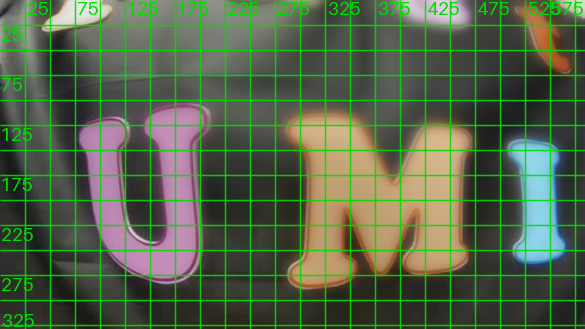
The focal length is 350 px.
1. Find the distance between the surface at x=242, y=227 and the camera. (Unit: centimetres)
54.0 centimeters
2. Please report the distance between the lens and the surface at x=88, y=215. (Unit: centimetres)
53.9 centimeters
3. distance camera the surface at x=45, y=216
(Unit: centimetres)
52.0 centimeters
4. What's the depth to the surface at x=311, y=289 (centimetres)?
53.1 centimeters
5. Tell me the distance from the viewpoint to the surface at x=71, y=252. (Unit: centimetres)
52.0 centimeters
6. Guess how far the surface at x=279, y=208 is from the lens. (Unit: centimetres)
54.9 centimeters
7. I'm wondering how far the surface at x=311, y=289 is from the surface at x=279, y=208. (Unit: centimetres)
16.4 centimeters
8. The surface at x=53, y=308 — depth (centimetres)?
49.6 centimeters
